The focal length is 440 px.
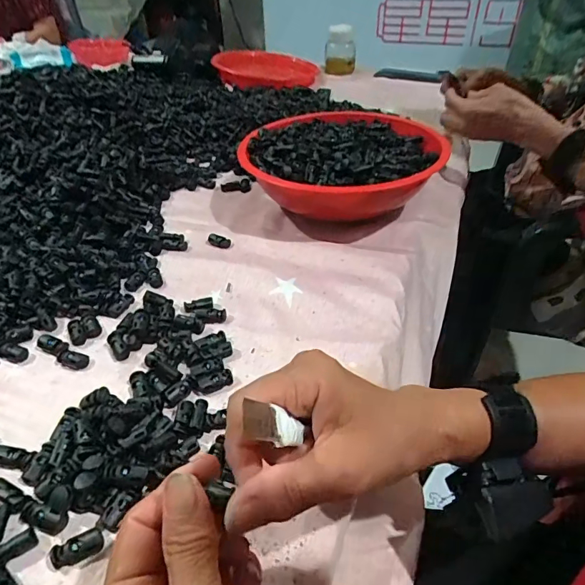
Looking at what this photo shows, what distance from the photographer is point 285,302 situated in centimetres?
42.7

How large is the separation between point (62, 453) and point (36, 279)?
0.199m

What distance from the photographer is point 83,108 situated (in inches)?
25.89

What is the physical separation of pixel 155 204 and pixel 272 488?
0.458m

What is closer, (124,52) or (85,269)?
(85,269)

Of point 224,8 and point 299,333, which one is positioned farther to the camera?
point 224,8

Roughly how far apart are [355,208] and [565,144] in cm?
27.4

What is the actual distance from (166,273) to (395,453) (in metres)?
0.322

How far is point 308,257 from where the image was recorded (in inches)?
18.78

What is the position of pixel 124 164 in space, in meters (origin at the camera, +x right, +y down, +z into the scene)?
(-0.216, -0.164, 0.569)

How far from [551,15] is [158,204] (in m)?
1.492

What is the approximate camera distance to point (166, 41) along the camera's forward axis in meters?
1.015

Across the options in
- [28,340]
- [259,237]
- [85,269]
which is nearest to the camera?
[28,340]

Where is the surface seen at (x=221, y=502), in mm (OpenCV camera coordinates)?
(-33, 98, 207)

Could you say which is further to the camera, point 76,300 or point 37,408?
point 76,300

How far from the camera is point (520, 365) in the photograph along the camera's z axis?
698mm

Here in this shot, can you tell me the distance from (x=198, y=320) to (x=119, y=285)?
0.104m

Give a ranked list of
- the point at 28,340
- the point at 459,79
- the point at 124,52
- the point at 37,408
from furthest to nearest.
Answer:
the point at 124,52 > the point at 459,79 > the point at 28,340 > the point at 37,408

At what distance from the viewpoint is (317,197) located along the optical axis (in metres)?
0.462

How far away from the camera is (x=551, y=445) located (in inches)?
11.06

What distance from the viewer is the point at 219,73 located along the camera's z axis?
3.130 feet

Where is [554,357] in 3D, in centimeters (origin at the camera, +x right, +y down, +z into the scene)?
(40.5, 10.0, 68.4)

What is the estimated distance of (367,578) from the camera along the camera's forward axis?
0.283 metres
